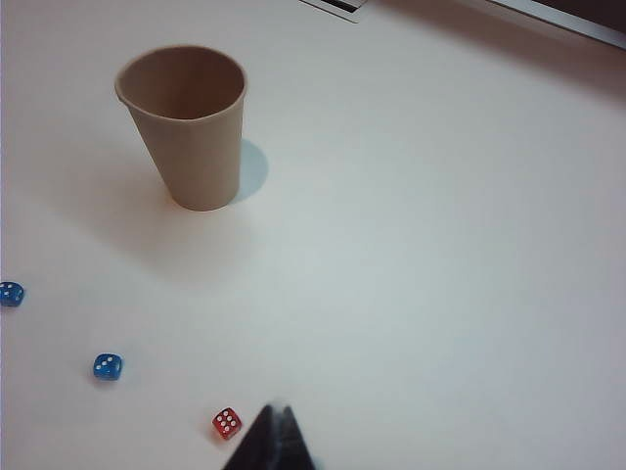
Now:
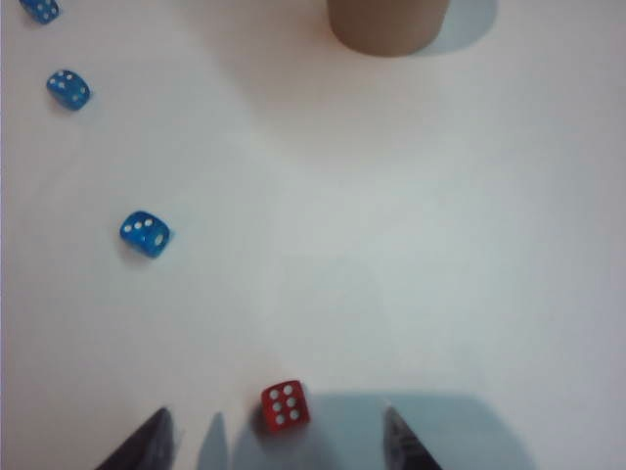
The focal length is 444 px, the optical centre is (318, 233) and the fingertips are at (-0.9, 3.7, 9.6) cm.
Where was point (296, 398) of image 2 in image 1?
[231, 415]
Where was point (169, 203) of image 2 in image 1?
[114, 340]
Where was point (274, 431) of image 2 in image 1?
[224, 436]
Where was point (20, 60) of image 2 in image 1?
out of view
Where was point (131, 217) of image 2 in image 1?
[98, 359]
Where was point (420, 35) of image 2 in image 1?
[229, 189]
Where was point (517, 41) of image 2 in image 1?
[286, 178]
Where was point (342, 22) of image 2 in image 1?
[181, 196]
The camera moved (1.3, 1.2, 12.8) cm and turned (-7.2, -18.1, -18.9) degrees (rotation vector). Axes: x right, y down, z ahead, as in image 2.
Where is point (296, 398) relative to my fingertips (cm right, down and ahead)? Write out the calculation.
Same point in image 1: (231, 415)
Lens distortion: small
Without the rotation = (231, 415) rotated by (7.2, 18.1, 18.9) degrees = (329, 336)
Parallax in y = 336 - 398 = -62 px
Pixels from centre = 336 - 233 = 103 px
Depth = (focal length * move down - pixels from centre * move ahead) / parallax = (444 * 1.2 - 103 * 12.8) / (-62) = (532.8 - 1318.4) / (-62) = -785.6 / (-62) = 12.7 cm
Right of the camera = (x - centre x) * depth / focal length = (296 - 318) * 12.7 / 444 = -0.6 cm
Down from the camera = (y - centre y) * depth / focal length = (398 - 233) * 12.7 / 444 = 4.7 cm
From the fingertips = (right, down, depth) - fingertips = (-0.6, 4.7, 12.7) - (-0.9, 3.7, 9.6) = (0.3, 1.0, 3.1) cm
Would the fingertips close on that exact spot? no
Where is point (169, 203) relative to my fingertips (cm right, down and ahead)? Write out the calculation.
Same point in image 1: (114, 340)
Lens distortion: small
Without the rotation = (114, 340) rotated by (7.2, 18.1, 18.9) degrees = (254, 234)
Parallax in x = 254 - 169 = 85 px
Pixels from centre = 254 - 318 = -64 px
Depth = (focal length * move right - pixels from centre * move ahead) / parallax = (444 * 1.3 - (-64) * 12.8) / 85 = (577.2 - (-819.2)) / 85 = 1396.4 / 85 = 16.4 cm
Right of the camera = (x - centre x) * depth / focal length = (169 - 318) * 16.4 / 444 = -5.5 cm
Down from the camera = (y - centre y) * depth / focal length = (203 - 233) * 16.4 / 444 = -1.1 cm
From the fingertips = (right, down, depth) - fingertips = (-5.5, -1.1, 16.4) - (-0.9, 3.7, 9.6) = (-4.6, -4.8, 6.8) cm
Would the fingertips close on that exact spot? no
